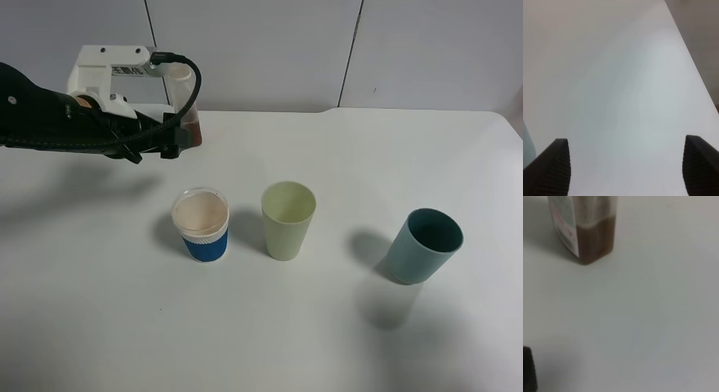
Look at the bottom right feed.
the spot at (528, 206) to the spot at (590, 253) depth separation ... 4.1 cm.
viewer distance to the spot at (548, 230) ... 26.0 cm.
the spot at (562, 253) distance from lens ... 25.1 cm.
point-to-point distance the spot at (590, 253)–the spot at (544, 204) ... 8.1 cm.
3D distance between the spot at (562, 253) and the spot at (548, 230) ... 2.7 cm.
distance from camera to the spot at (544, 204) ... 27.4 cm.
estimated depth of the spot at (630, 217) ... 27.6 cm.
